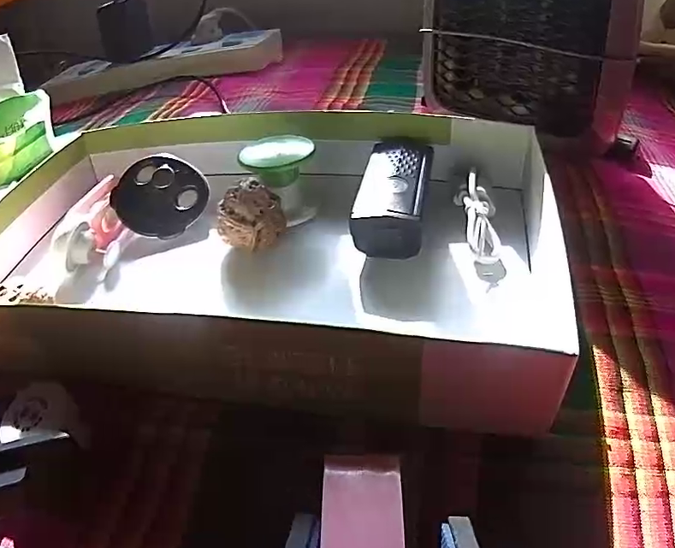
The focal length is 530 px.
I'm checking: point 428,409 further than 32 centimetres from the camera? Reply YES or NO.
NO.
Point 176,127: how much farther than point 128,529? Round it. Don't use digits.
Fourteen centimetres.
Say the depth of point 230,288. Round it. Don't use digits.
Twenty centimetres.
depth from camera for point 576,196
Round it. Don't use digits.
Twenty-four centimetres.
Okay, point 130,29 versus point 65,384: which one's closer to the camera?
Point 65,384.
